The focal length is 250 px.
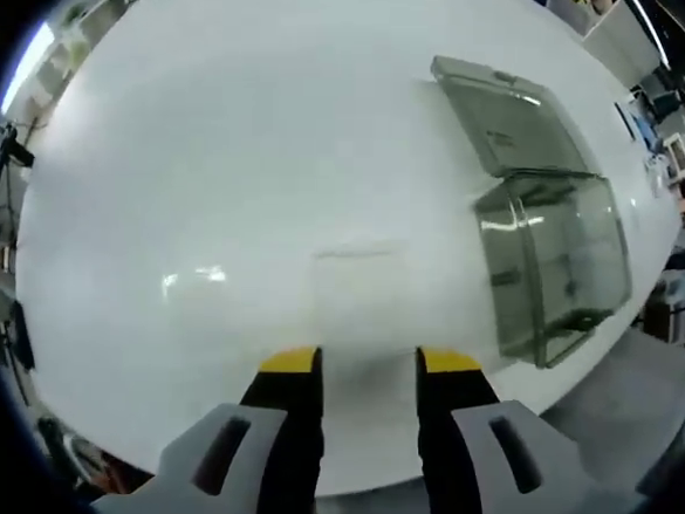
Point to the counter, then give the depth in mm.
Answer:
(213,145), 148 mm

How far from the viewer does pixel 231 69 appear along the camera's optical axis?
0.522ft

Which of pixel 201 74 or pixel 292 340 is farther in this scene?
pixel 201 74

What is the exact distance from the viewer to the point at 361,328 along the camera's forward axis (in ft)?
0.454

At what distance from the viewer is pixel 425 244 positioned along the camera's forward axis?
14.8 cm

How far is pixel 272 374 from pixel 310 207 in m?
0.096

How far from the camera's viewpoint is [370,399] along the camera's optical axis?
132 mm

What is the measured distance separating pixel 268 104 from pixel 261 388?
179mm

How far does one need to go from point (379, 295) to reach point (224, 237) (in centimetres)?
10.0

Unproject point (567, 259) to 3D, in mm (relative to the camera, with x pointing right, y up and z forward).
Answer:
(200, -6, 155)

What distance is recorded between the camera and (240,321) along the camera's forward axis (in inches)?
5.28

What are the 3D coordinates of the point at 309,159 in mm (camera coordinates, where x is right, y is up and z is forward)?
(-22, 62, 151)

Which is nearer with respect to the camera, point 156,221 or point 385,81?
point 156,221

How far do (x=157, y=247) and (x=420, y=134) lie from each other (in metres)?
0.203

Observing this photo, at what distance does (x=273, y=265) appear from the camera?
140mm

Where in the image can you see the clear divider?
(356, 292)

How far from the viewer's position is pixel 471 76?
15.0 centimetres

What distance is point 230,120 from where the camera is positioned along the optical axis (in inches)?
5.97

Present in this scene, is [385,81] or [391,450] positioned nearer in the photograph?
[391,450]
